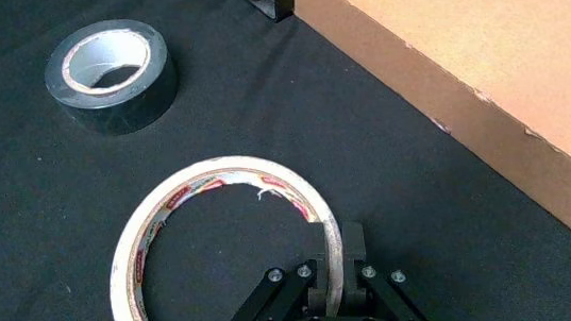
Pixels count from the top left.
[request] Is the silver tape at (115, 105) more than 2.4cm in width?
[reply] Yes.
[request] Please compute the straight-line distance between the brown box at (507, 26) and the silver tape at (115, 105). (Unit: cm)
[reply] 23.3
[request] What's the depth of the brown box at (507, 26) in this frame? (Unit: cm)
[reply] 26.6
